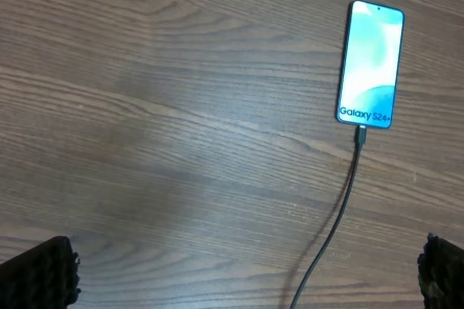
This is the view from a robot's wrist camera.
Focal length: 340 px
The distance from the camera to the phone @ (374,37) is 431 mm.
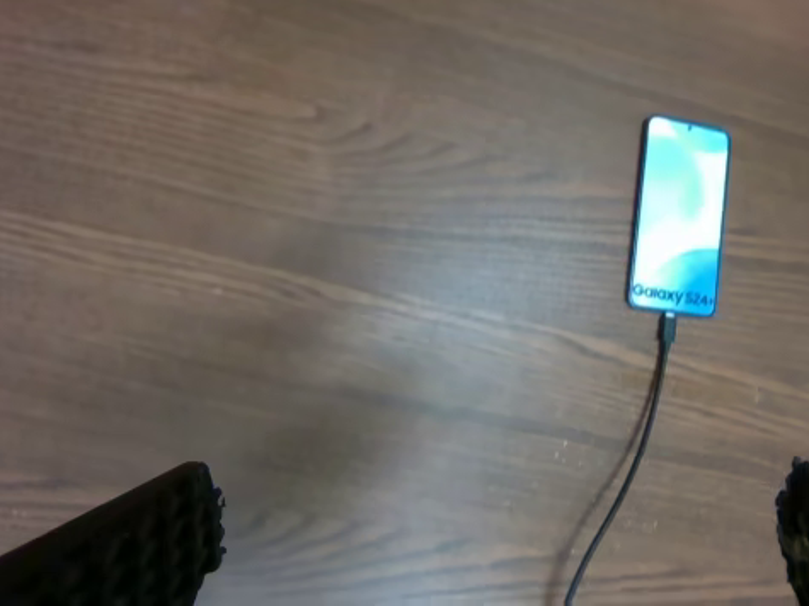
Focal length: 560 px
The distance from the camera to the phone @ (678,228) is 443 mm.
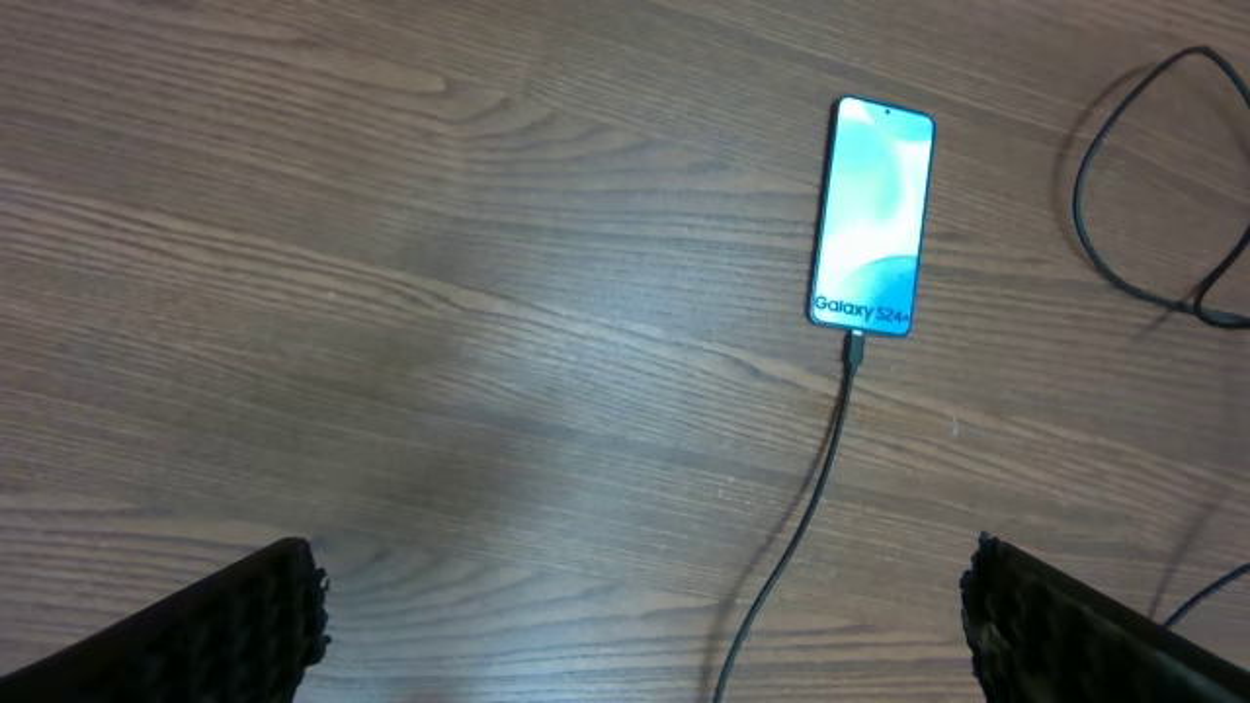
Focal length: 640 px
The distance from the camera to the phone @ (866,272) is 428 mm.
